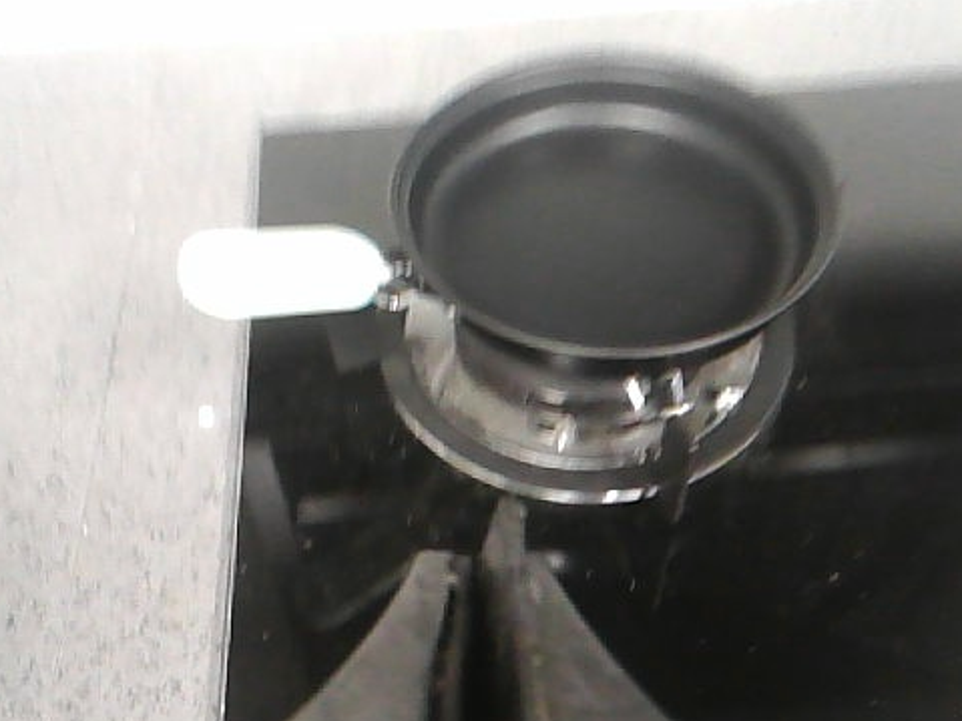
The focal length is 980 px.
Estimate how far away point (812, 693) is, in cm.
33.9
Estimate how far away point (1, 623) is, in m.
0.36
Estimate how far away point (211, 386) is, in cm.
43.6
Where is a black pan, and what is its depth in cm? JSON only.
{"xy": [605, 211], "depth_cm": 41.6}
